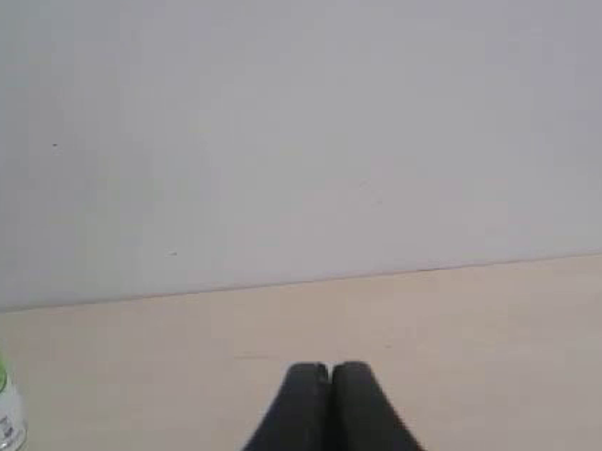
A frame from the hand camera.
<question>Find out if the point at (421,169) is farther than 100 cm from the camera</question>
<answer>no</answer>
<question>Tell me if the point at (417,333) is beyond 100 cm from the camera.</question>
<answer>no</answer>
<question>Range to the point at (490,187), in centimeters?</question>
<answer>69 cm</answer>
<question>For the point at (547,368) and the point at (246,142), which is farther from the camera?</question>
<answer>the point at (246,142)</answer>
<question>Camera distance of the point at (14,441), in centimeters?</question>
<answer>49 cm</answer>
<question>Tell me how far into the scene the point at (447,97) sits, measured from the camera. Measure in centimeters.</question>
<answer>65 cm</answer>
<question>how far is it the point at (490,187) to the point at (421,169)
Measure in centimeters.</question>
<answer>7 cm</answer>
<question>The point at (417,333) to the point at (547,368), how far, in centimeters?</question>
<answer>11 cm</answer>
